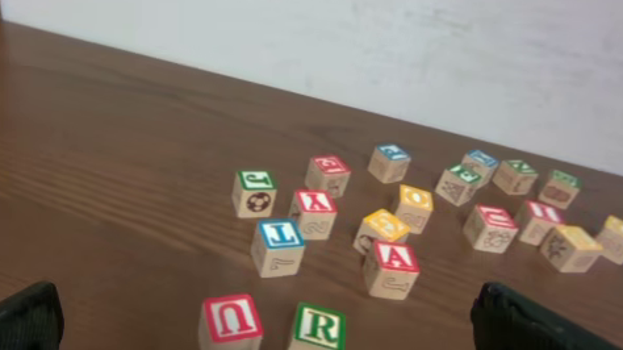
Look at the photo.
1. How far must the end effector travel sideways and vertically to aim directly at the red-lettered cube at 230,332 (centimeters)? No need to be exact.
2cm left, 12cm down.
